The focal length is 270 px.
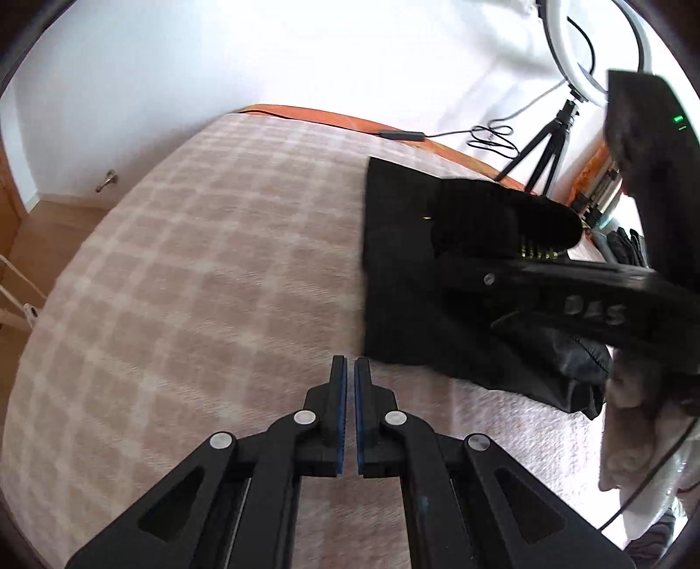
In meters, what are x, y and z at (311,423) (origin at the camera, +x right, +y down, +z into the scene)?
(-0.011, 0.037, 0.070)

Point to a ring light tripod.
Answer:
(551, 140)

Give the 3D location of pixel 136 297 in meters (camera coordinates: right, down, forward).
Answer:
(-0.131, 0.003, 0.126)

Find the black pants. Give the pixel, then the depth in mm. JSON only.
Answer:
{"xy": [403, 280], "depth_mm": 163}

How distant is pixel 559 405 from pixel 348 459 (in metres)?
0.159

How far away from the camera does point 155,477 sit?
7.7 centimetres

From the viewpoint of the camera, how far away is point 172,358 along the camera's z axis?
4.50 inches

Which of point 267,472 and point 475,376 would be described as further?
point 475,376

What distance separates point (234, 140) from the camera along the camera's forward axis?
0.251 m

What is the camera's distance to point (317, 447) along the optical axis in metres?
0.065

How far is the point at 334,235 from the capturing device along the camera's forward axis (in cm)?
18.8

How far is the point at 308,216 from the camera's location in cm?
19.4

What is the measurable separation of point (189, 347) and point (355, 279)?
107mm

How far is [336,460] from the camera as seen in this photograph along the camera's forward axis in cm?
6.0

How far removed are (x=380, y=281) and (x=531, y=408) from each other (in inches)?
5.40

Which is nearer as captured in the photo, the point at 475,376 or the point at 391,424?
the point at 391,424

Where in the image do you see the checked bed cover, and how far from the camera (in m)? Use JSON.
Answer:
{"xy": [197, 263], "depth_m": 0.150}

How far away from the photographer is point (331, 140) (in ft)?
0.940

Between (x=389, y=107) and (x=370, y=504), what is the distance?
48.3 cm

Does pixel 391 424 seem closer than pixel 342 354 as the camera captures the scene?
Yes
